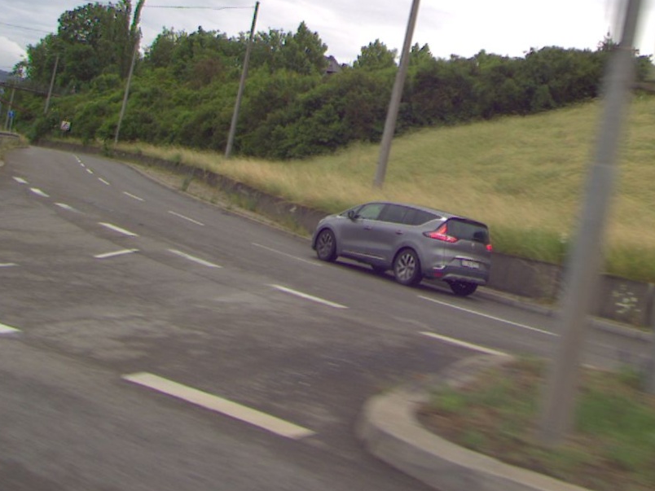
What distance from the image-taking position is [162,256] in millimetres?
12815

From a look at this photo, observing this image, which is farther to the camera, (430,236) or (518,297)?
(518,297)

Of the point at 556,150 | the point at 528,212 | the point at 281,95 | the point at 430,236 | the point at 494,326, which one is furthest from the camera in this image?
the point at 281,95

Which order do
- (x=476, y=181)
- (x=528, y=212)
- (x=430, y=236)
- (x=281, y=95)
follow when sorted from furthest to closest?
(x=281, y=95), (x=476, y=181), (x=528, y=212), (x=430, y=236)

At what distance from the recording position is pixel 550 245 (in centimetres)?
1829

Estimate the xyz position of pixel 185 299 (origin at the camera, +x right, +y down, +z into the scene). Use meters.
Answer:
(-1.57, 0.56, 9.26)

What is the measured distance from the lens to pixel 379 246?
1716cm

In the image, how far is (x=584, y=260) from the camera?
4737 millimetres

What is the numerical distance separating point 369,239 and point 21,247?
25.4 ft

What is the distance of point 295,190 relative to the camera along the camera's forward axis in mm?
29138

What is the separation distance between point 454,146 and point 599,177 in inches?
1178

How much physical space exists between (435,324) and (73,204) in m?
12.0

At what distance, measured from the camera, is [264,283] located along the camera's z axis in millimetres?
11618

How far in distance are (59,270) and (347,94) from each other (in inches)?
1497

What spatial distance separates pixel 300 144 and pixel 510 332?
122ft

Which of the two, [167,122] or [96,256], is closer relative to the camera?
[96,256]

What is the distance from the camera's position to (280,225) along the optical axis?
28860 millimetres

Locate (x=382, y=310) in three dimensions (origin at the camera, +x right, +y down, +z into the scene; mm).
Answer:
(757, 836, 10912)

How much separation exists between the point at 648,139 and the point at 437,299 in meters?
16.7

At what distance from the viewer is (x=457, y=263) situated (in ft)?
50.8

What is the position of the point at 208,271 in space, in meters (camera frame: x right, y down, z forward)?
(-1.72, 0.35, 12.10)

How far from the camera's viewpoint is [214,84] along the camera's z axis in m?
78.8
